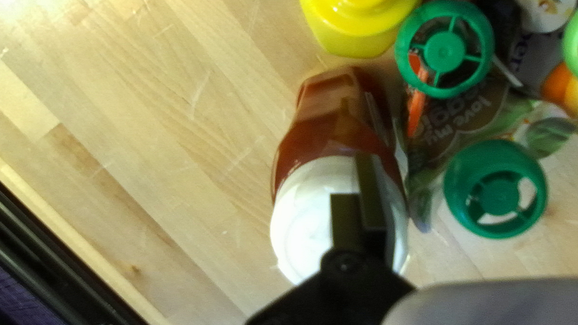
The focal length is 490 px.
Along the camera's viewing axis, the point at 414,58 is 15.7 centimetres out.
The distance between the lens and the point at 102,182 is 35.9 centimetres.
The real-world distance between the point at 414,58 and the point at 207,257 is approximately 26.0 centimetres.
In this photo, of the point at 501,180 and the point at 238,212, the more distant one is the point at 238,212.
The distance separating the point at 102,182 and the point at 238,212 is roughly 9.9 centimetres.
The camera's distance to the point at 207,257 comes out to 37.3 centimetres.
